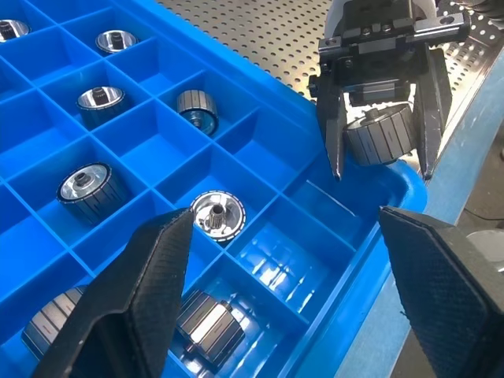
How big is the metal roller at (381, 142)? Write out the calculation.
Actual size ~ 3.2 cm
Edges: (375, 109), (385, 163)
Apparent size = sqrt((385 - 375)**2 + (163 - 109)**2) = 55 px
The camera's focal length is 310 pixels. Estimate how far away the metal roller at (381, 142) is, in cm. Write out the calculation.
Distance from the camera = focal length * actual size / apparent size = 310 * 3.2 / 55 = 18.0 cm
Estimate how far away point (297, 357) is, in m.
0.134
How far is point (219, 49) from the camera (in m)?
0.242
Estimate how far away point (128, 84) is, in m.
0.234
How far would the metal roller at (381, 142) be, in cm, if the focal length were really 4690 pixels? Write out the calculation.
Distance from the camera = focal length * actual size / apparent size = 4690 * 3.2 / 55 = 272.9 cm
